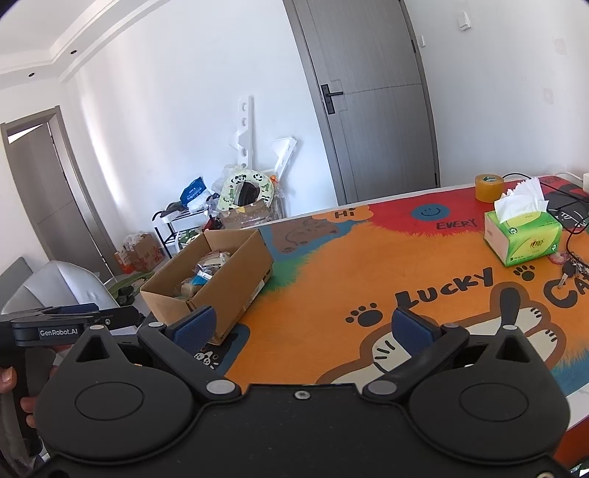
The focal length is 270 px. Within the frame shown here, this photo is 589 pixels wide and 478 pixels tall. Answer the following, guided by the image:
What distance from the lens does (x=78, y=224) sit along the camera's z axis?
218.8 centimetres

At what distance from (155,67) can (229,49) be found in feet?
2.257

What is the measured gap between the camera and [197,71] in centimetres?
176.5

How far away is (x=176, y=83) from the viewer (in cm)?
181.6

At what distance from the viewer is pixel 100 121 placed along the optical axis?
6.498ft

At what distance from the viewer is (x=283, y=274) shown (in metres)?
0.543

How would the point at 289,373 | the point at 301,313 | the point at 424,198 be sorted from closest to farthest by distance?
1. the point at 289,373
2. the point at 301,313
3. the point at 424,198

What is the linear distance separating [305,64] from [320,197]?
106.7 centimetres

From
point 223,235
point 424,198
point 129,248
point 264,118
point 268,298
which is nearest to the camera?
point 268,298

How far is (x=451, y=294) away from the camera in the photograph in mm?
369

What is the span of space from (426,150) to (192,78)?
1945 mm

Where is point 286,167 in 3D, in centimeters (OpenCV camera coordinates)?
(-12.0, -58.8, 211.3)

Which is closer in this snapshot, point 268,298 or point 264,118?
point 268,298

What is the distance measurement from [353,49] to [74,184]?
9.377 feet

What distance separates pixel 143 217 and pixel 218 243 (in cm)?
240.7

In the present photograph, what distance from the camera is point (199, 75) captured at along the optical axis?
5.845ft

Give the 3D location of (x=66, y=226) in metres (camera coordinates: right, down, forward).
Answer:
(-2.433, -0.170, 2.073)

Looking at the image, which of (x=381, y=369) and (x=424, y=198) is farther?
(x=424, y=198)

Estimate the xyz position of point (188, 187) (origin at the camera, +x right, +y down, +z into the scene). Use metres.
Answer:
(-0.952, -0.462, 2.149)

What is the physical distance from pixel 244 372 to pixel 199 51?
2269mm

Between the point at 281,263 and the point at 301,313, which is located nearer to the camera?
the point at 301,313

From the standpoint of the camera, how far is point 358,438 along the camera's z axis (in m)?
0.042

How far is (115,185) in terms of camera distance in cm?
232.1
